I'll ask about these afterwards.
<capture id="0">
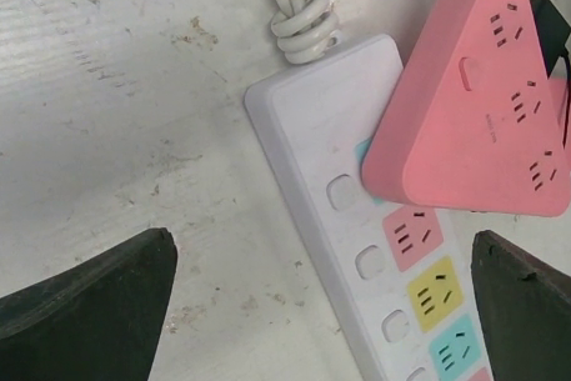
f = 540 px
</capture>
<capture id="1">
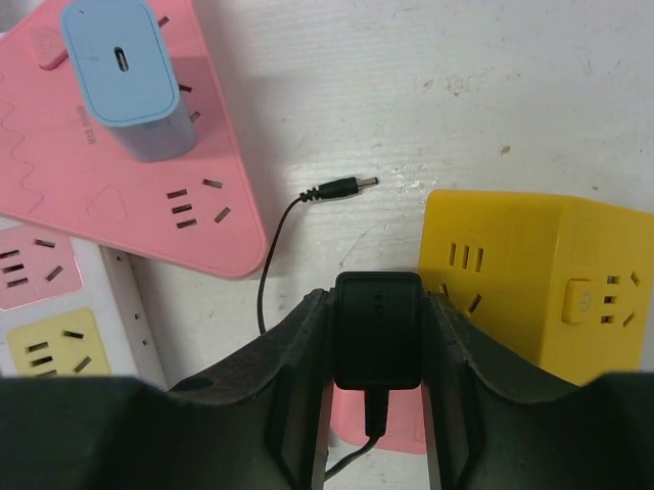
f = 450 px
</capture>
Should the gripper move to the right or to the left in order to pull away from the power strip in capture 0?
left
